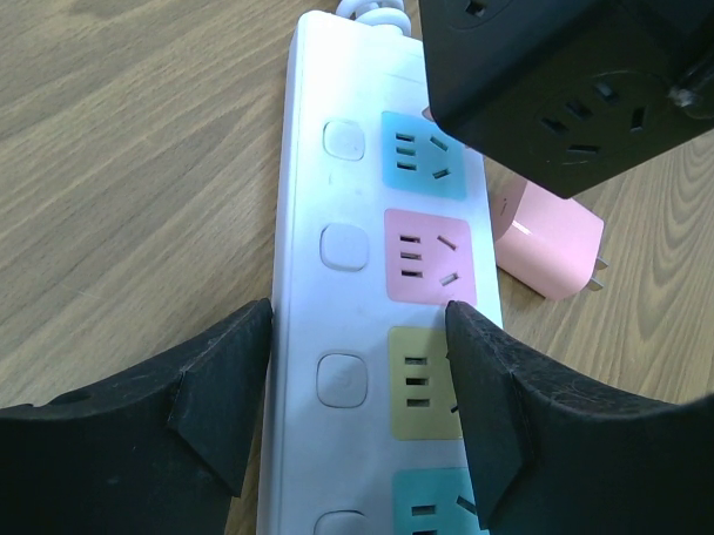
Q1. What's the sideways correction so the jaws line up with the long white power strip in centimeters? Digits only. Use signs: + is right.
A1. +0.9

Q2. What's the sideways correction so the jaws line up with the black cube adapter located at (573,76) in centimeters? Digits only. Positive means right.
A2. +4.6

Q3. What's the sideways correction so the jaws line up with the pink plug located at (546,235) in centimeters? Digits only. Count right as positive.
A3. +7.5

